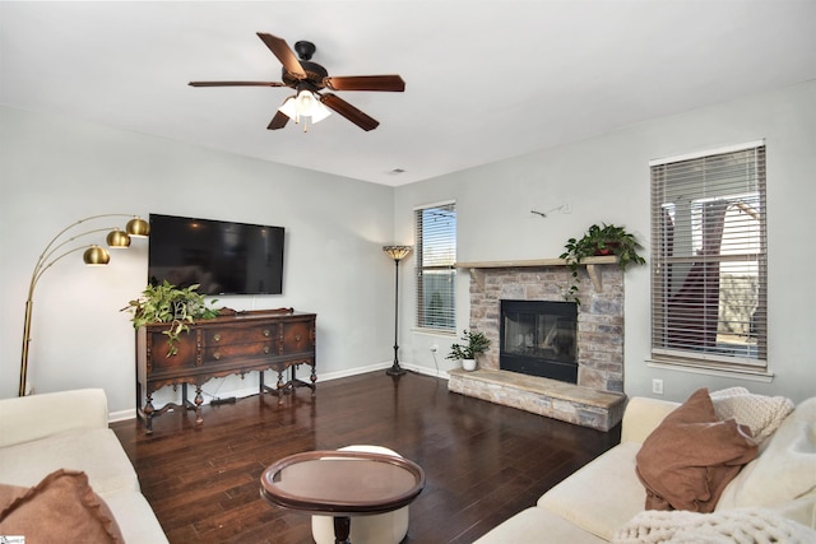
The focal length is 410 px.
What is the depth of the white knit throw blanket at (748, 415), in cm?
170.0
